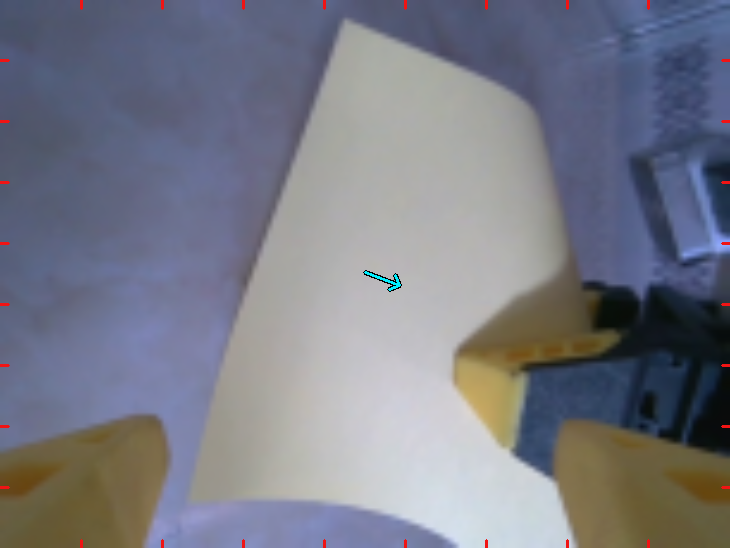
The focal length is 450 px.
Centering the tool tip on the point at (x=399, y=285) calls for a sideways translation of 16 mm right.
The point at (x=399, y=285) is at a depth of 189 mm.
